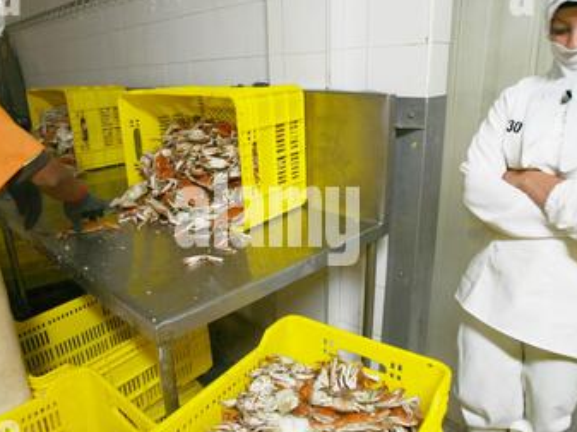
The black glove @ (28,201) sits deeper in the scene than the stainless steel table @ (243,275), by 1.1 ft.
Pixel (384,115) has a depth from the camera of 4.7 ft.
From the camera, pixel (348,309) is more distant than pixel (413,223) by 1.1 ft.
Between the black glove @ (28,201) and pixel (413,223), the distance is 3.6 ft.
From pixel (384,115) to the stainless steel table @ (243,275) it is 1.9 ft.
